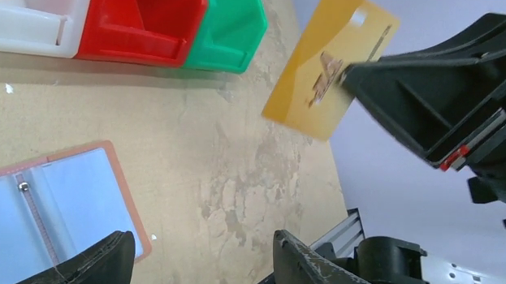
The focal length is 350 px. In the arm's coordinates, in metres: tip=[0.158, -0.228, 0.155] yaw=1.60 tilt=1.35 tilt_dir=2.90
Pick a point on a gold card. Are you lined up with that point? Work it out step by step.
Gold card: pixel (350, 30)
Where the gripper would land if lowered vertically: (42, 268)
Gap right in the image: about 0.059 m
Gap up in the image: about 0.123 m
Image right, in the arm's axes = (cos(yaw), sin(yaw)) = (cos(1.60), sin(1.60)) = (-0.029, 1.000)
Image up, in the arm's axes = (-sin(yaw), cos(yaw)) = (-1.000, -0.029)
Move = gap right * image right + gap up * image up = 0.059 * (-0.029, 1.000) + 0.123 * (-1.000, -0.029) = (-0.125, 0.055) m
New position = tip + move = (0.158, -0.228) + (-0.125, 0.055) = (0.033, -0.173) m
Length of the move = sqrt((-0.125)^2 + 0.055^2) = 0.137 m
Lined up (within 0.02 m)? 0.137 >= 0.02, so no
